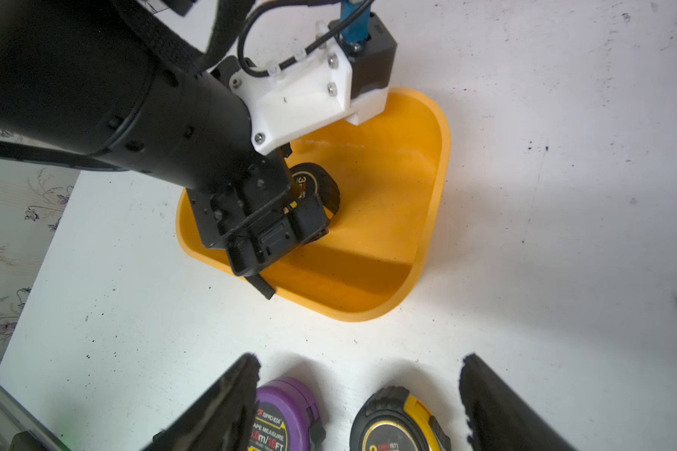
Q: Along the approach direction, how far must the gripper still advance to reach the black-and-yellow tape measure at (395, 423)?
A. 0.030 m
B. 0.016 m
A: A
Q: how much distance between gripper fingers and the purple tape measure at (287, 428)
A. 0.081 m
B. 0.140 m
A: B
Q: What's the planar correction from the current tool axis to the black strap at (164, 43)?
A. 0.072 m to the right, 0.102 m up
B. 0.072 m to the left, 0.102 m down
C. 0.072 m to the right, 0.102 m down
D. 0.072 m to the left, 0.102 m up
A: D
Q: Operator question: is the black-and-yellow tape measure at (395, 423) on the right of the gripper?
A. No
B. Yes
A: B
Q: Along the approach axis, how far is the black strap at (164, 43) ahead of the jaws?
A. 0.050 m
B. 0.026 m
A: A
